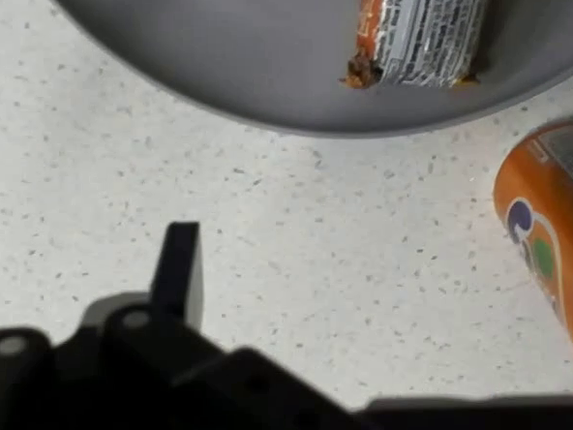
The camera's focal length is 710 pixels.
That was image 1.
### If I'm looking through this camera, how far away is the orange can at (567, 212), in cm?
23.5 centimeters

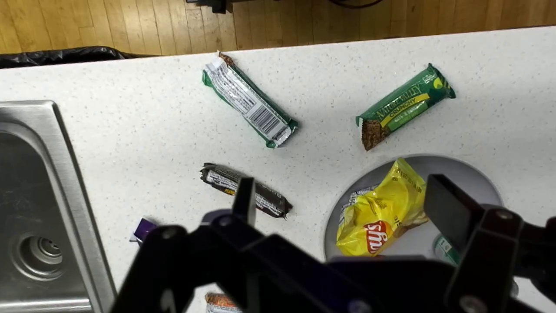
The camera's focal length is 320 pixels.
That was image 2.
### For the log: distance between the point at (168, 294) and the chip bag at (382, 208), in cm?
37.4 centimeters

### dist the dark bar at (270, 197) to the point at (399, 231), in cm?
18.2 centimeters

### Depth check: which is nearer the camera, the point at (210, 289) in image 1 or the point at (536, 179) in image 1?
the point at (536, 179) in image 1

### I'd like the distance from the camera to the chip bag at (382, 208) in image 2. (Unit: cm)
41.9 centimeters

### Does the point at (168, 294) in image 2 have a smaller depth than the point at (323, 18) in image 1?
yes

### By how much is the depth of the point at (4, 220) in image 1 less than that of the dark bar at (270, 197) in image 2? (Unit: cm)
15.6 centimeters

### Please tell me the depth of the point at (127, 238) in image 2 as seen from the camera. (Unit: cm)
47.6 centimeters

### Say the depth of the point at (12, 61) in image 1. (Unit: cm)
25.7 centimeters

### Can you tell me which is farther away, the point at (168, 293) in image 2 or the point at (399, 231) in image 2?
the point at (399, 231) in image 2

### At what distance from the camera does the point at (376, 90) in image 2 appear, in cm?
40.9 centimeters

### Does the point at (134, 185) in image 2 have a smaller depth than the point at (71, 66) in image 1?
no

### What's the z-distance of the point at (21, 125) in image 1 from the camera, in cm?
27.0 centimeters

